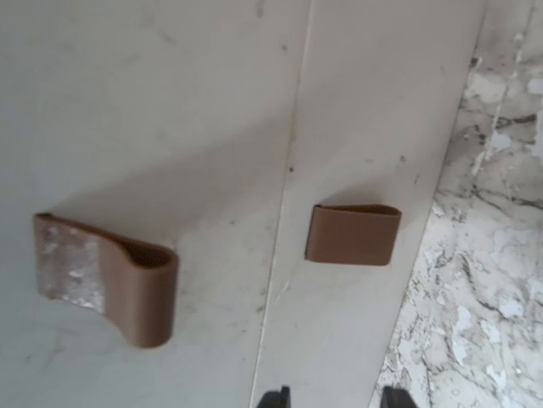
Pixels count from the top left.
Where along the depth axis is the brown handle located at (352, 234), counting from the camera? 5.1 in
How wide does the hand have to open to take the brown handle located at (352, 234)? 0.9 in
